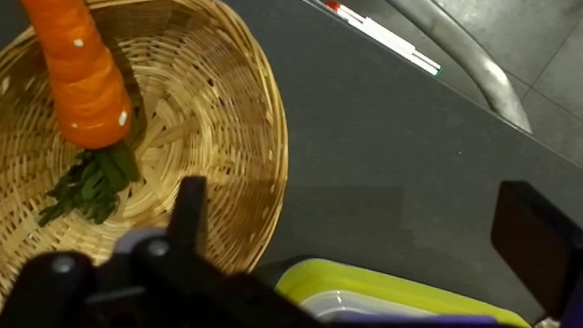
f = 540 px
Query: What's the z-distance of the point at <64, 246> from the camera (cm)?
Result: roughly 34.0 cm
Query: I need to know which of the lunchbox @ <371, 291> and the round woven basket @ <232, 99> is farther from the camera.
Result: the lunchbox
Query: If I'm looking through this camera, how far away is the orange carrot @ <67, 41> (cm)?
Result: roughly 22.5 cm
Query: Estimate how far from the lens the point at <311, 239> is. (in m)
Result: roughly 0.401 m
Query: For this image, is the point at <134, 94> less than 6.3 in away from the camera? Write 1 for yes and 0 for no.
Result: 0
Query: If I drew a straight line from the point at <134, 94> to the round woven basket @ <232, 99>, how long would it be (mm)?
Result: roughly 62 mm
